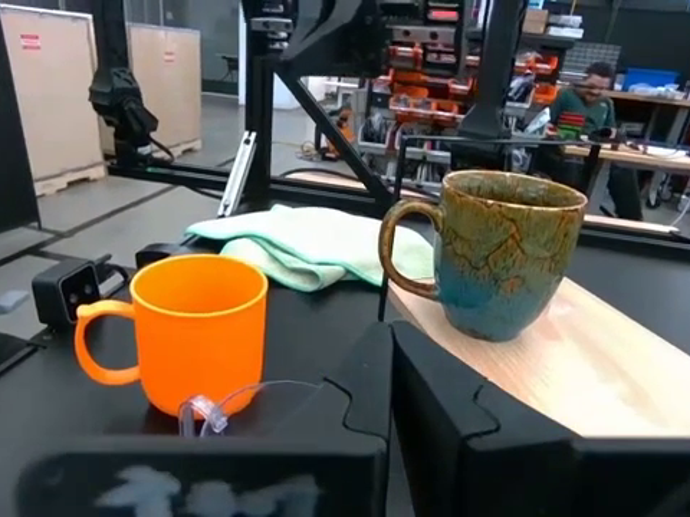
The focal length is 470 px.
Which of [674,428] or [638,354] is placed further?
[638,354]

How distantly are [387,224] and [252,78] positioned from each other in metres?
0.496

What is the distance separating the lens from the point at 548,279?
320 millimetres

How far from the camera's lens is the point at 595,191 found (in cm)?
266.1

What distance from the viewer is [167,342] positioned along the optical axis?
0.917 feet

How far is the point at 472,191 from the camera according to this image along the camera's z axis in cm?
37.9

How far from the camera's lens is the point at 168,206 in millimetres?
3282

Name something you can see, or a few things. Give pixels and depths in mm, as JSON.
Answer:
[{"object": "brown mug", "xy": [502, 250], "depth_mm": 308}]

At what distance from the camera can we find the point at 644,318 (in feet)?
1.686

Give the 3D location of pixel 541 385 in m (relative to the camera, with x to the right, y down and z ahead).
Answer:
(0.134, 0.087, 0.316)

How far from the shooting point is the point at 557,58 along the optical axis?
2.209 metres

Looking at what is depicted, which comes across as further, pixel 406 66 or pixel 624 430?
pixel 406 66

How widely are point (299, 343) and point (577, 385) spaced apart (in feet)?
0.727

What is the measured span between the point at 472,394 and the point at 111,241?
290.9 cm

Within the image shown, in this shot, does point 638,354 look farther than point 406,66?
No

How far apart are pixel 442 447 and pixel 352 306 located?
41.3 centimetres

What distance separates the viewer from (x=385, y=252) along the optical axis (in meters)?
0.340

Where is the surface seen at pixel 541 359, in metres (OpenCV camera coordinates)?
(0.146, 0.075, 0.344)
